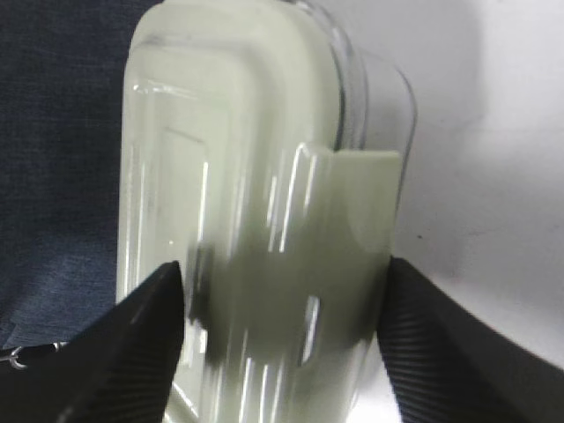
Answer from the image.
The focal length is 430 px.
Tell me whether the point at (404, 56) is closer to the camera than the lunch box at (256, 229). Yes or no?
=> No.
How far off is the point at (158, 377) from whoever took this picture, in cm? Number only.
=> 9.5
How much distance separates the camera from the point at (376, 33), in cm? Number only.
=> 14.9
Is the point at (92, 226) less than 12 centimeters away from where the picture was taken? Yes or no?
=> No.
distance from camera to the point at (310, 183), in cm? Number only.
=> 9.3
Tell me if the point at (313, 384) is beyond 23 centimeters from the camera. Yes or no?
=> No.
